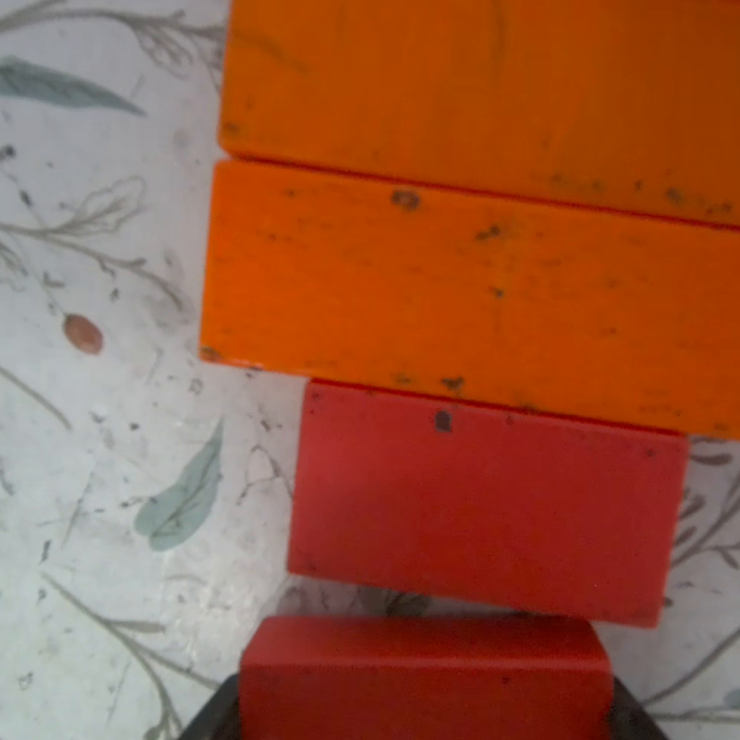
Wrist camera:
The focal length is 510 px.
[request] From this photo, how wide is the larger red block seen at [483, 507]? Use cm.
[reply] ~2.9 cm
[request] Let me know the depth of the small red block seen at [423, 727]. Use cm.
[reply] ~8.2 cm
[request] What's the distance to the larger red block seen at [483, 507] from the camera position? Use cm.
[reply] ~8.0 cm
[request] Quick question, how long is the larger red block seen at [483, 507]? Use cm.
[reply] ~6.0 cm
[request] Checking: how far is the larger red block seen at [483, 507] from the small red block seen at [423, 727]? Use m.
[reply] ~0.035 m
